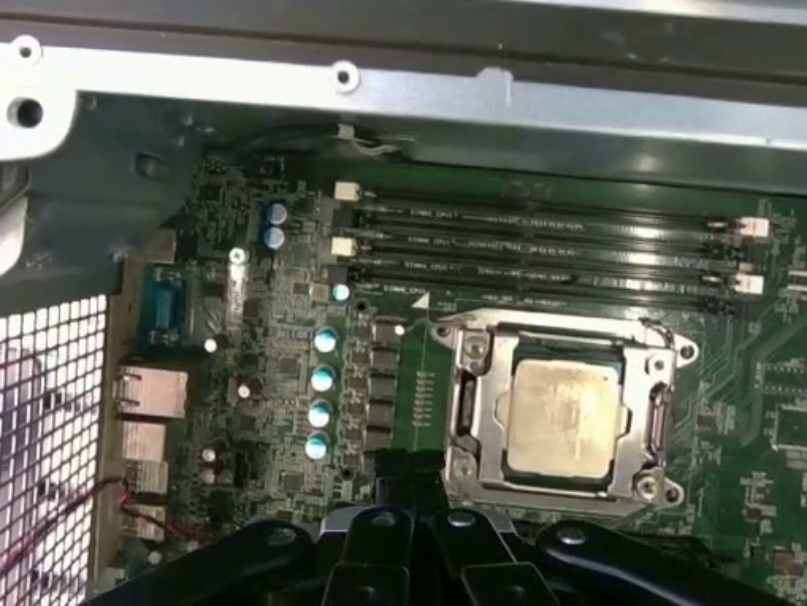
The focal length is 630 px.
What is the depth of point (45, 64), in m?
0.098
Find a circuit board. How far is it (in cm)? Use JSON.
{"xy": [798, 368], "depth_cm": 24.0}
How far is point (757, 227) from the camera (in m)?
0.223
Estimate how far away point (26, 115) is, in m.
0.102
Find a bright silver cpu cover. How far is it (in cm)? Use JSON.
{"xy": [474, 403], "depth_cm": 23.8}
